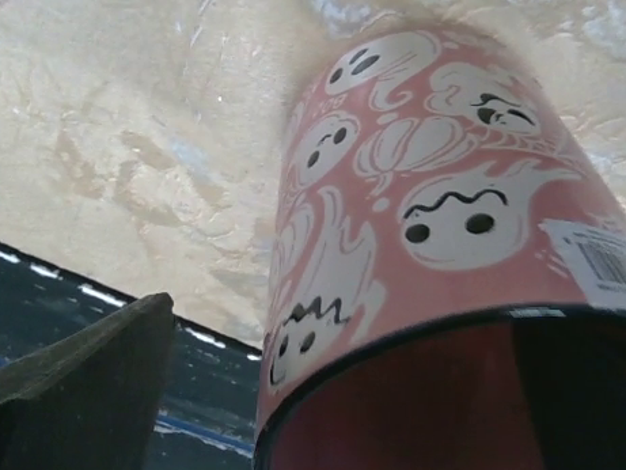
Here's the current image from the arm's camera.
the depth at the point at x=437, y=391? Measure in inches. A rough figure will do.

6

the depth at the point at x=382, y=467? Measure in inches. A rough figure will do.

6

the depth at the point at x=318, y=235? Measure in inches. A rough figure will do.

4

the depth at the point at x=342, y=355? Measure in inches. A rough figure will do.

3

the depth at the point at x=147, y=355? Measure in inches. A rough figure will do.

5

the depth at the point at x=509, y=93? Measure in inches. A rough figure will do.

5

